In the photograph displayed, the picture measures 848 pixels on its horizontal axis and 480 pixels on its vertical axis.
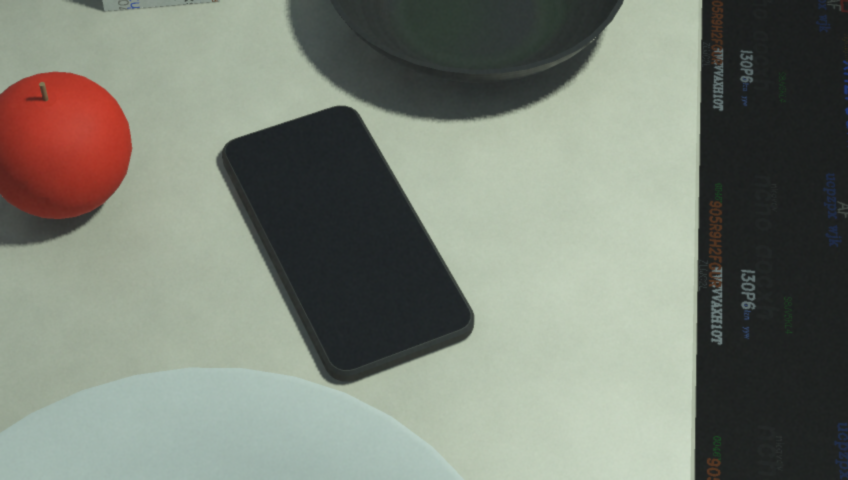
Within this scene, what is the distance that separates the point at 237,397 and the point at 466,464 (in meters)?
0.103

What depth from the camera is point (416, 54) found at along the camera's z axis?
83.5 centimetres

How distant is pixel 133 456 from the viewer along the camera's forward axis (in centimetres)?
68.2

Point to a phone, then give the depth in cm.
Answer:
(347,243), 75.7 cm

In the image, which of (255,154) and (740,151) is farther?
(740,151)

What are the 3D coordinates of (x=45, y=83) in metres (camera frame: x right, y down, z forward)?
(-0.174, -0.072, 0.740)

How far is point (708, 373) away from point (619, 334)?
2.789ft

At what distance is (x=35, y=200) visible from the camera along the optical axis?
28.99 inches

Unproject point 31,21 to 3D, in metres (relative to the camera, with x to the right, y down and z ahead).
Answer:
(-0.207, -0.115, 0.851)

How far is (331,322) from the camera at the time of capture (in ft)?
2.395

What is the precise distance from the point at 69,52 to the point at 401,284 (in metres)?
0.230

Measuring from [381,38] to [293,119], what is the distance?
67 millimetres

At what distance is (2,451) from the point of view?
66.9 cm

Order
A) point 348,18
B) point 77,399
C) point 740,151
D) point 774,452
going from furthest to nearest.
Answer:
1. point 740,151
2. point 774,452
3. point 348,18
4. point 77,399

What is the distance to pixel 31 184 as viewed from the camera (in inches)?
28.73

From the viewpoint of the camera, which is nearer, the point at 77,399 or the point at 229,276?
the point at 77,399

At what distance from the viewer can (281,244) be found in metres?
0.756

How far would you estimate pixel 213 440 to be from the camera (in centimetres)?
68.6
